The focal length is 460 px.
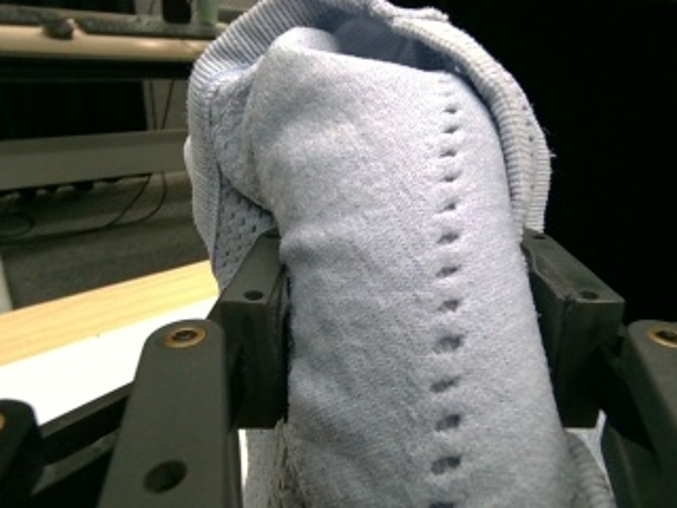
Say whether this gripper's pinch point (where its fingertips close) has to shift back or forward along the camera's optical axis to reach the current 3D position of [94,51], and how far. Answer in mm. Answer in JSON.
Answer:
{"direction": "forward", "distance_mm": 954}

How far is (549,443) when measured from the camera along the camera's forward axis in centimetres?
6.6

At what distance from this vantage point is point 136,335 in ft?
1.350

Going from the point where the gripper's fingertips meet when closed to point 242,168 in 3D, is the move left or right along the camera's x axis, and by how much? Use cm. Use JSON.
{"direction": "left", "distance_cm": 3.9}

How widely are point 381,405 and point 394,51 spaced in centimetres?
6.9

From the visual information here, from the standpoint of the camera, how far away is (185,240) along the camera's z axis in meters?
1.843

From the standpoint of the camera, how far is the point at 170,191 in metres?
2.104

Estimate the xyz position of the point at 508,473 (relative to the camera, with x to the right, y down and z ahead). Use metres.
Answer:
(0.024, 0.031, 0.062)

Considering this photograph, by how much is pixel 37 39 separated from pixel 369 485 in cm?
127.6

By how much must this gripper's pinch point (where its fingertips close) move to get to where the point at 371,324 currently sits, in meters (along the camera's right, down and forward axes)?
(-0.013, 0.003, -0.043)

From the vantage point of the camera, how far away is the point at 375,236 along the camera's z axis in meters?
0.072

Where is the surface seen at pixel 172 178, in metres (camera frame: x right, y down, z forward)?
(-0.755, -0.344, 2.155)

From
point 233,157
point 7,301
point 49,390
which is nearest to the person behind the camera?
point 233,157

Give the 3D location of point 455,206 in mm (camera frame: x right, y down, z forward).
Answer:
(19, -8, 74)

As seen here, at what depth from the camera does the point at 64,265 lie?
63.58 inches

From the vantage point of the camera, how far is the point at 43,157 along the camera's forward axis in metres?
1.499

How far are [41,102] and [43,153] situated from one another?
0.383m

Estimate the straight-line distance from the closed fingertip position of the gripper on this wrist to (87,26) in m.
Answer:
1.350

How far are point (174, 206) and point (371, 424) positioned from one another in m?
2.092

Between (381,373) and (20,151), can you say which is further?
(20,151)

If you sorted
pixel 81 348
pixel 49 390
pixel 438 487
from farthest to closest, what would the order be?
1. pixel 81 348
2. pixel 49 390
3. pixel 438 487

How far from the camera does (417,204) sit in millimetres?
73

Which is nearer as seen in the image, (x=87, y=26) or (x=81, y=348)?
(x=81, y=348)

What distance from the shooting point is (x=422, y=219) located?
71 millimetres
